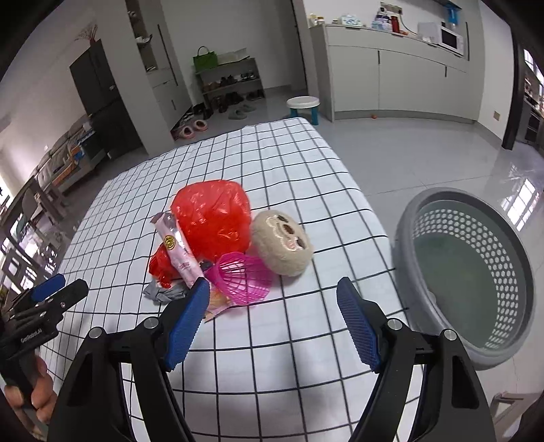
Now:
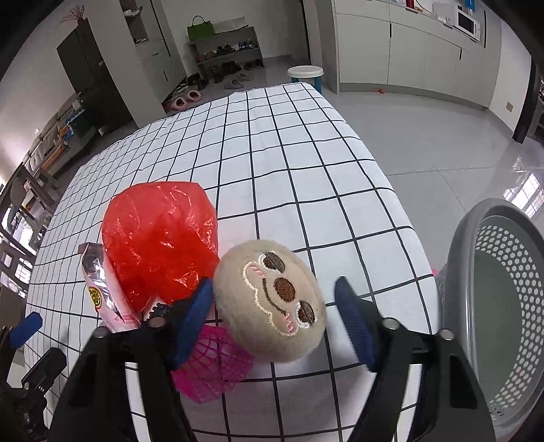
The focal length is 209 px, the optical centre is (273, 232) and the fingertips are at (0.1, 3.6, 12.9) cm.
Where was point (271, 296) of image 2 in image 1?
[281, 230]
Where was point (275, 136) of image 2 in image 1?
[279, 160]
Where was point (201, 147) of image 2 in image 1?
[225, 167]
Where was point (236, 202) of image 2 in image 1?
[256, 201]
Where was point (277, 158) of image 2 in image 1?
[281, 174]
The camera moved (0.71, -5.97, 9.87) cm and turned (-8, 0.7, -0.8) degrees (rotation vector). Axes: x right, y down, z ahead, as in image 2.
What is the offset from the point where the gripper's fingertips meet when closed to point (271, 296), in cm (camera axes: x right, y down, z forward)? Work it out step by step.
In image 1: (281, 230)
Lens distortion: small
Corrected for the turn = (281, 230) rotated by (8, -0.7, 0.8) degrees = (279, 201)
Disparity in y = 201 − 296 = -95 px
Pixels from centre = 201 − 232 = -31 px
Depth = (focal length × move down − pixels from centre × move ahead) / disparity = (209 × (-5.97) − (-31) × 9.87) / (-95) = (-1247.73 − (-305.97)) / (-95) = -941.76 / (-95) = 9.9 cm
Right of the camera = (x − centre x) × depth / focal length = (271 − 273) × 9.9 / 209 = -0.1 cm
Down from the camera = (y − centre y) × depth / focal length = (296 − 232) × 9.9 / 209 = 3.0 cm
Offset = (right, down, depth) − fingertips = (-0.1, 3.0, 9.9) − (0.1, 3.6, 12.9) = (-0.2, -0.6, -3.0) cm
Is that point where the fingertips would close? maybe
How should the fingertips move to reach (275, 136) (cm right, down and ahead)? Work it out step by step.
In image 1: (279, 160)
Lens distortion: too large to triangulate
Depth by eye ≈ 25.3 cm
Right of the camera ≈ 0.4 cm
Down from the camera ≈ -12.5 cm
Offset = (right, down, depth) − fingertips = (0.4, -12.5, 25.3) − (0.1, 3.6, 12.9) = (0.3, -16.1, 12.4) cm
Is that point where the fingertips would close? no
